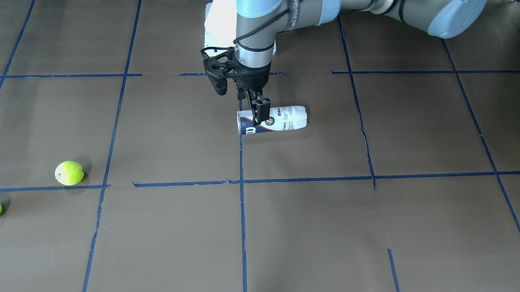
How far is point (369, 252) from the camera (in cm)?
76.3
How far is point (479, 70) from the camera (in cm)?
105.8
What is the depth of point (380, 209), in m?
0.816
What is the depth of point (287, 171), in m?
0.851
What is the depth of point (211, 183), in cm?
82.4
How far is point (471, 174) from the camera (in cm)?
87.8
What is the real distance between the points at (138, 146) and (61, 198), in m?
0.246
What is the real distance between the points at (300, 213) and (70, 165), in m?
0.650
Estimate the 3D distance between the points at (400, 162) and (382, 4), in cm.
46.1
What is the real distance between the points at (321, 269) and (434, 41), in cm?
98.2
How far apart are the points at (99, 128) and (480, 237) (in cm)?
117.7
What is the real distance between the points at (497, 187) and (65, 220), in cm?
126.2
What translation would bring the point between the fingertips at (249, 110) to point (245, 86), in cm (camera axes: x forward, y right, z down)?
-12.5, -0.2, -3.5
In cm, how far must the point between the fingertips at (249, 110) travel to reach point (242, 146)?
18.4
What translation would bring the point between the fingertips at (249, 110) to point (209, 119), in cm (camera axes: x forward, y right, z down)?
19.3, -13.7, 0.2
